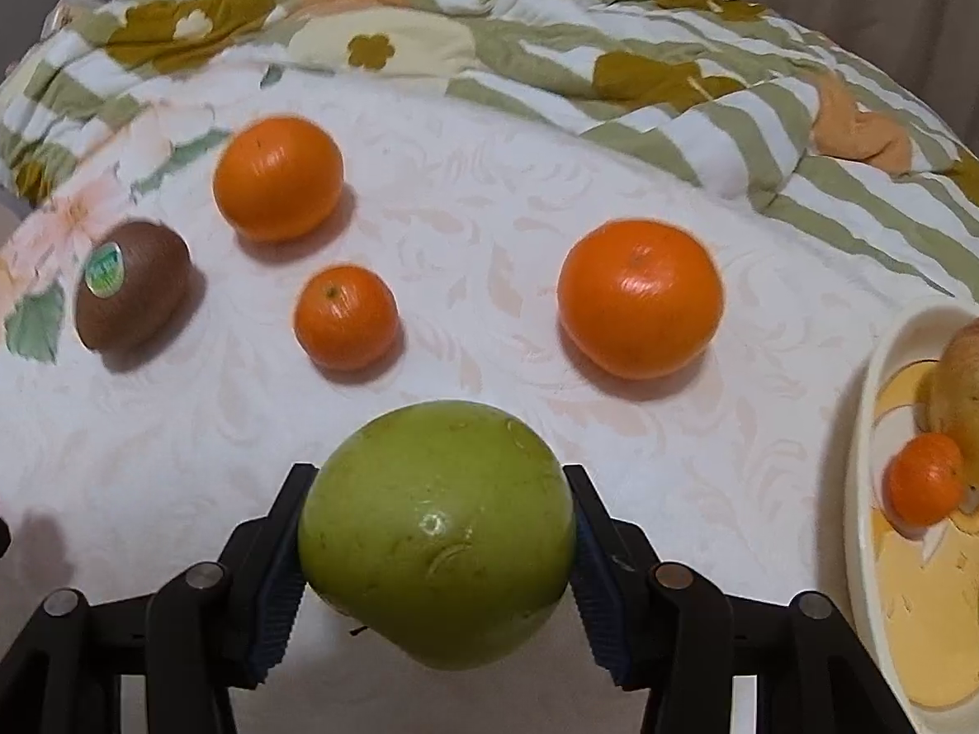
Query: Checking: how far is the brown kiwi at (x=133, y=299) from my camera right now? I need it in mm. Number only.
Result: 177
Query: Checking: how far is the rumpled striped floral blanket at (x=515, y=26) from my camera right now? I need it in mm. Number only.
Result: 636
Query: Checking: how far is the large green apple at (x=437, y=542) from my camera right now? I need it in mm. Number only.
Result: 75
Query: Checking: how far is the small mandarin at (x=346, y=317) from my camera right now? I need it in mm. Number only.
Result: 166
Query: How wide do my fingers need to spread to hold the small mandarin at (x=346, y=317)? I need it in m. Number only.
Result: 0.037
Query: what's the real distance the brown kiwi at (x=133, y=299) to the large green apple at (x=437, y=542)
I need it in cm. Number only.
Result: 16.6
